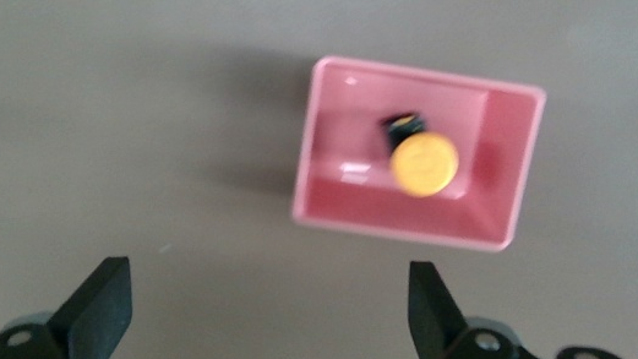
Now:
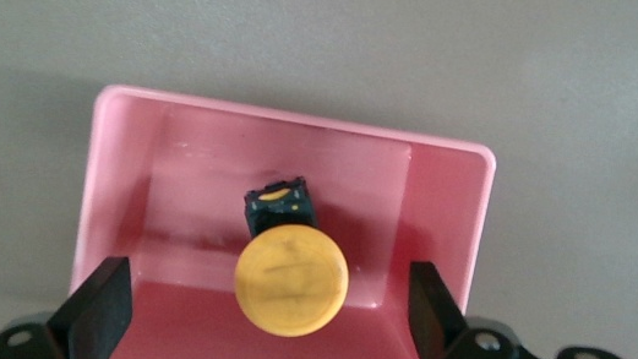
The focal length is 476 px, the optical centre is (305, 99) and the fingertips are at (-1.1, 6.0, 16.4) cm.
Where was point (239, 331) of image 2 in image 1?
[379, 203]
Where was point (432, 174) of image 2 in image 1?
[501, 109]
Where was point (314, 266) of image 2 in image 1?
[438, 155]
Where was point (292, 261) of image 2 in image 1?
[426, 152]
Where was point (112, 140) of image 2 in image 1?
[320, 89]
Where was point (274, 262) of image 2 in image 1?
[417, 152]
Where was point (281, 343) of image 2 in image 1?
[408, 207]
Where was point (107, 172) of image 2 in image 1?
[316, 108]
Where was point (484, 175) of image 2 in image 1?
[537, 108]
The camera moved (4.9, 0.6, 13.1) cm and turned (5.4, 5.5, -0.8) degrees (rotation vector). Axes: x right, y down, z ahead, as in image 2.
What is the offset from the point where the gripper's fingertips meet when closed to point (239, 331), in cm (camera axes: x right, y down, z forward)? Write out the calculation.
Same point in image 1: (379, 203)
Lens distortion: small
Without the rotation = (379, 203) rotated by (-5.4, -5.5, 0.8) degrees = (332, 251)
Disparity in x = 332 - 239 = 93 px
Pixels from centre = 332 - 305 = 27 px
Depth = (focal length * move right - pixels from centre * move ahead) / disparity = (476 * 4.9 - 27 * 13.1) / 93 = (2332.4 - 353.7) / 93 = 1978.7 / 93 = 21.3 cm
Right of the camera = (x - centre x) * depth / focal length = (239 - 305) * 21.3 / 476 = -3.0 cm
Down from the camera = (y - centre y) * depth / focal length = (331 - 99) * 21.3 / 476 = 10.4 cm
Offset = (right, down, depth) - fingertips = (-3.0, 10.4, 21.3) - (-1.1, 6.0, 16.4) = (-1.9, 4.4, 4.9) cm
Between the fingers? no
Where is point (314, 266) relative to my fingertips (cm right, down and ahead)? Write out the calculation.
Same point in image 1: (438, 155)
Lens distortion: small
Without the rotation = (438, 155) rotated by (-5.4, -5.5, 0.8) degrees = (390, 201)
Disparity in x = 390 - 314 = 76 px
Pixels from centre = 390 - 305 = 85 px
Depth = (focal length * move right - pixels from centre * move ahead) / disparity = (476 * 4.9 - 85 * 13.1) / 76 = (2332.4 - 1113.5) / 76 = 1218.9 / 76 = 16.0 cm
Right of the camera = (x - centre x) * depth / focal length = (314 - 305) * 16.0 / 476 = 0.3 cm
Down from the camera = (y - centre y) * depth / focal length = (266 - 99) * 16.0 / 476 = 5.6 cm
Offset = (right, down, depth) - fingertips = (0.3, 5.6, 16.0) - (-1.1, 6.0, 16.4) = (1.4, -0.4, -0.4) cm
Between the fingers? yes
